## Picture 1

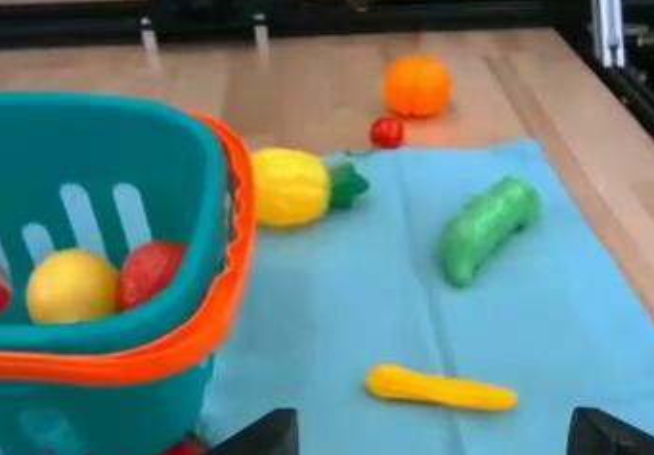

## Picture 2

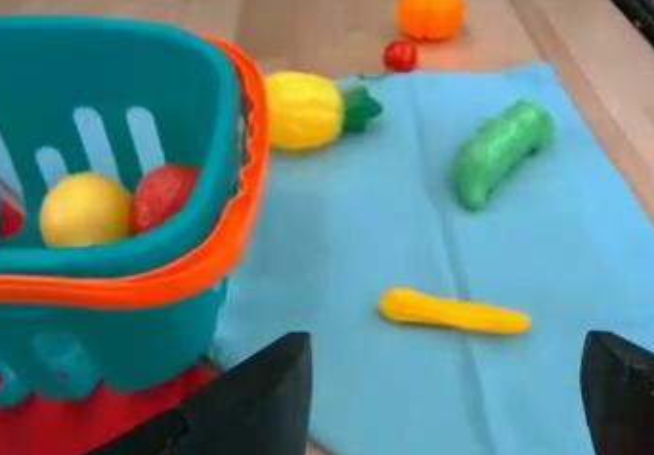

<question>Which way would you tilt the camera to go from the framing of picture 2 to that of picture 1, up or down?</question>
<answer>up</answer>
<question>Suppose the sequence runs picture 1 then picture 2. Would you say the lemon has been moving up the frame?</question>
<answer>yes</answer>
